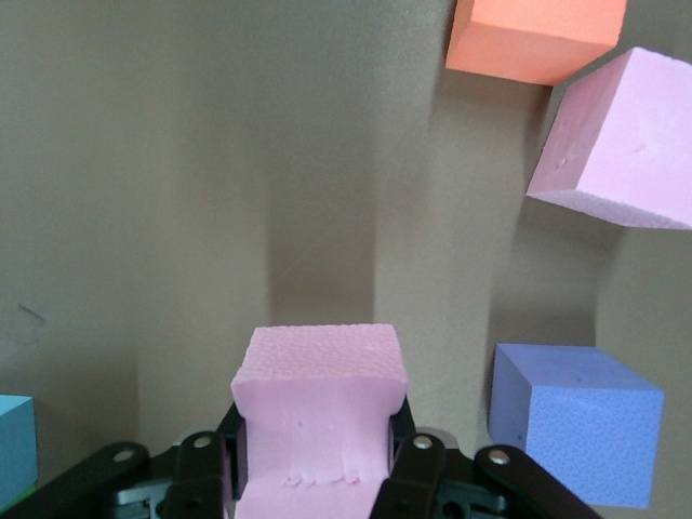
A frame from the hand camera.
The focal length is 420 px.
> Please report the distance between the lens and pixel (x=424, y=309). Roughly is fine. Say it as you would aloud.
Twenty-five centimetres.
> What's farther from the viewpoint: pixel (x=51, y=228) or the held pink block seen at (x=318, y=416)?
Pixel (x=51, y=228).
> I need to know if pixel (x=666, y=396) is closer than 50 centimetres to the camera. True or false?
True.
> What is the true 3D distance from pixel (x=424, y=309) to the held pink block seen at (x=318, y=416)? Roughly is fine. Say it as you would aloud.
Fourteen centimetres.
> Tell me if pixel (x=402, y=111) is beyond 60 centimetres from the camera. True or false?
False.
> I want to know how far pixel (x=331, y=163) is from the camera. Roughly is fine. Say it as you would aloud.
Twenty-four centimetres.
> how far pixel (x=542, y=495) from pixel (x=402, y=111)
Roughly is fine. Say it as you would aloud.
Twenty centimetres.
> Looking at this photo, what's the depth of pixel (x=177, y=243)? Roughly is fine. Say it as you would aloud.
Twenty-five centimetres.
